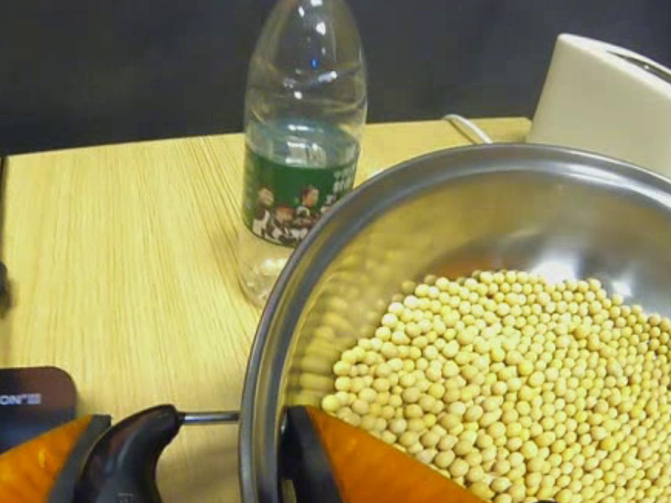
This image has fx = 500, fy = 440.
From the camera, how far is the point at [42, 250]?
around 31.0 centimetres
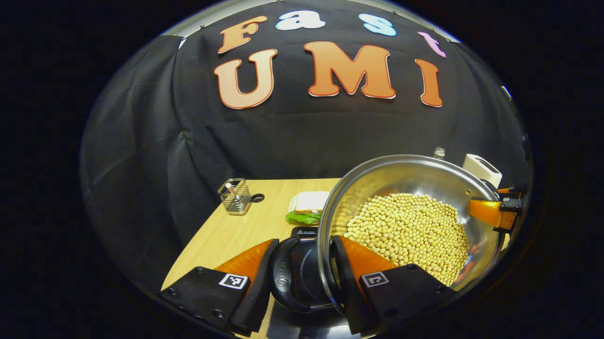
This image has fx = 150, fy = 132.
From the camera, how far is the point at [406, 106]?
around 45.7 centimetres
